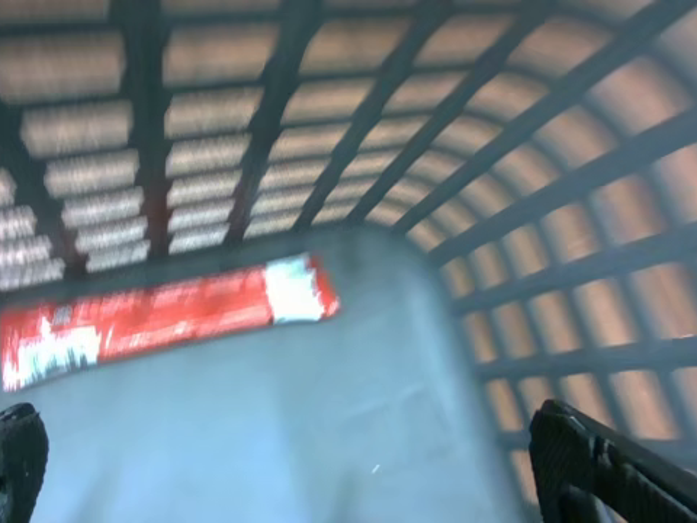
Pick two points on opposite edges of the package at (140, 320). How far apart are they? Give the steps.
Actual size ≈ 15.9 cm
Edge pixels: (0, 353), (327, 277)
Apparent size = √((327 − 0)² + (353 − 277)²) = 336 px
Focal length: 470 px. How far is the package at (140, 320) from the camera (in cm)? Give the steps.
Depth = focal length × actual size ÷ apparent size = 470 × 15.9 ÷ 336 = 22.2 cm
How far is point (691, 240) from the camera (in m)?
0.145
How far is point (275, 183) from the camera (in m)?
0.210
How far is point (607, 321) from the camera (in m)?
0.174
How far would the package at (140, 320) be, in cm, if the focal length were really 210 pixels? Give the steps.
Depth = focal length × actual size ÷ apparent size = 210 × 15.9 ÷ 336 = 9.9 cm
